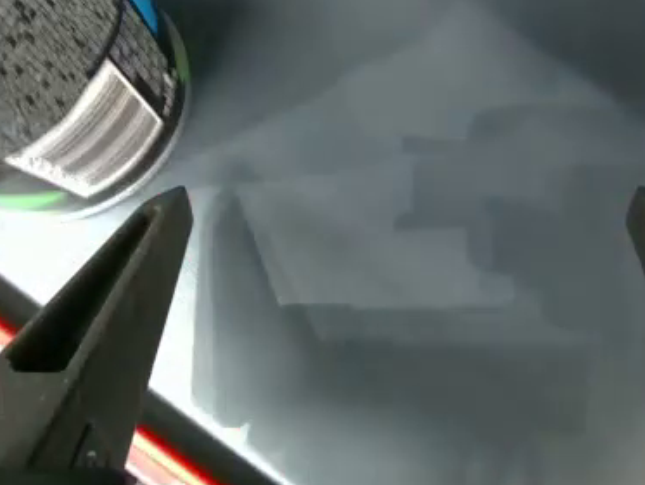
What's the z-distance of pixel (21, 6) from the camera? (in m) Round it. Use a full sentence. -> The depth of pixel (21, 6) is 0.09 meters.
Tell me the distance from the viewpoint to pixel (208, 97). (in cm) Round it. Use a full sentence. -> Seen from the camera, pixel (208, 97) lies at a depth of 15 centimeters.
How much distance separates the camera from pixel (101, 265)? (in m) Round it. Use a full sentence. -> From the lens, pixel (101, 265) is about 0.10 meters away.
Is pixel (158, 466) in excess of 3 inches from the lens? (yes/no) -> Yes.
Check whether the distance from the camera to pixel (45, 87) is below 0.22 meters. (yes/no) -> Yes.
